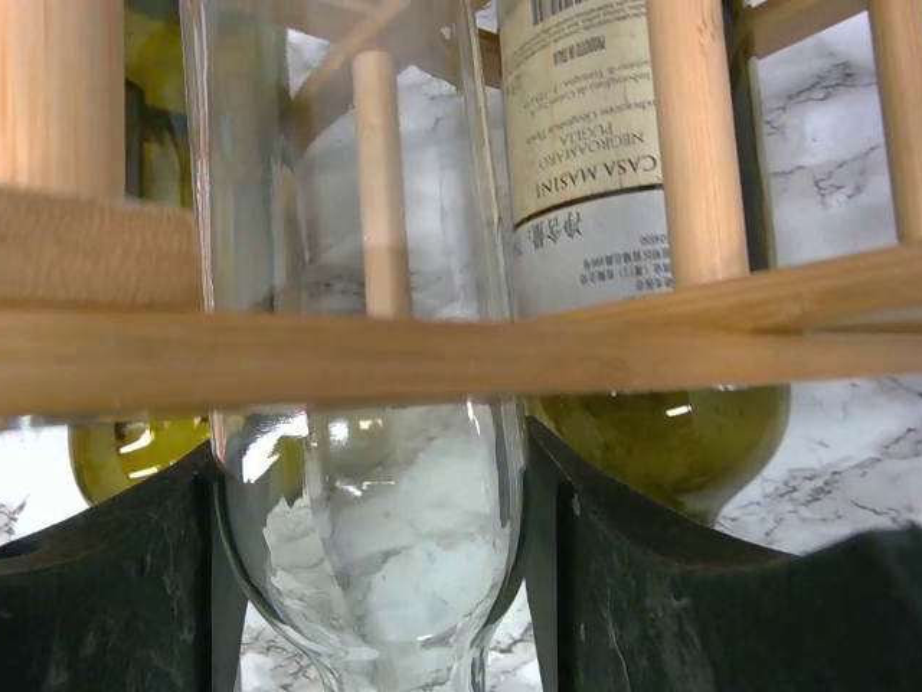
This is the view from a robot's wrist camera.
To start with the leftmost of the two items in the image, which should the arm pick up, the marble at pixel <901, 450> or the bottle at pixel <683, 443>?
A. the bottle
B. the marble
A
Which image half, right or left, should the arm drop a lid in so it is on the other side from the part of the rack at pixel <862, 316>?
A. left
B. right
A
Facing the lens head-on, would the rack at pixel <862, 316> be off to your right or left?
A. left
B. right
A
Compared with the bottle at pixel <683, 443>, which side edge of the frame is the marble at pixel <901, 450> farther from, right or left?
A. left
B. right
A
